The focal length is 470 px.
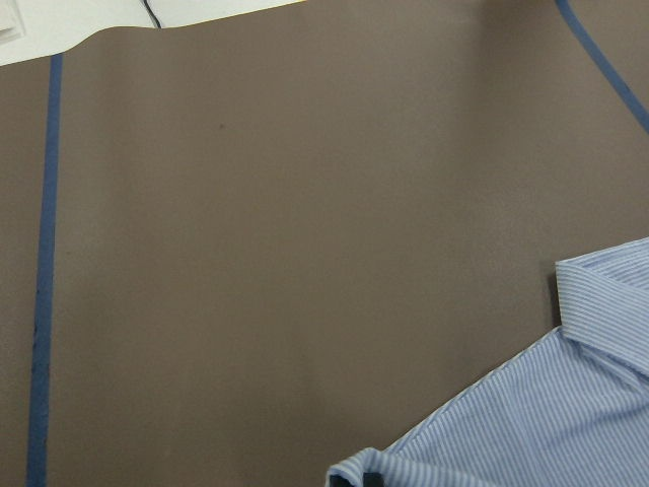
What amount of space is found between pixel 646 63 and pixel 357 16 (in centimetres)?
21.6

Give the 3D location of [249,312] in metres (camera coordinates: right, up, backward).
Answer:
(-0.042, -0.037, -0.265)

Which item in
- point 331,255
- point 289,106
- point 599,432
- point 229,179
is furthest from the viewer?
point 289,106

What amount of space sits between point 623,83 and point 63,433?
41.2 cm

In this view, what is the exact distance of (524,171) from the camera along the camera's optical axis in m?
0.299

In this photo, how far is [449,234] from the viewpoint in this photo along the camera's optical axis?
11.08 inches

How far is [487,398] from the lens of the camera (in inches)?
9.27

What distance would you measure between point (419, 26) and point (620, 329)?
25.9cm

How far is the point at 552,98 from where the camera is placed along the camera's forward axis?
0.326 metres

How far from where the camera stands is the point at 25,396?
251mm

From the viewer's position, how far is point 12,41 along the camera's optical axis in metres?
0.552

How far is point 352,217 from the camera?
29.1cm

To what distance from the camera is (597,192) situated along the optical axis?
29.0 cm

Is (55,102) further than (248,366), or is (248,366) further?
(55,102)

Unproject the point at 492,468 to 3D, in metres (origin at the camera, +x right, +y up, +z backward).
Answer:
(0.079, -0.104, -0.221)

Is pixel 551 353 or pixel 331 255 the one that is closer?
pixel 551 353

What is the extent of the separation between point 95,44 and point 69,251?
18.4cm

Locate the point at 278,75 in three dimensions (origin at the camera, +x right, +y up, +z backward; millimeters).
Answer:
(-35, 127, -352)

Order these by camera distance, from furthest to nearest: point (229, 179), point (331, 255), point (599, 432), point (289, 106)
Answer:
point (289, 106)
point (229, 179)
point (331, 255)
point (599, 432)

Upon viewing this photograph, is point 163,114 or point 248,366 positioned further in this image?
point 163,114

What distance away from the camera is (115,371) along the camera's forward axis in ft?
0.834

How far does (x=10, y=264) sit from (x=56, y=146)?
0.092m

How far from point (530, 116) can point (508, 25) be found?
0.092m
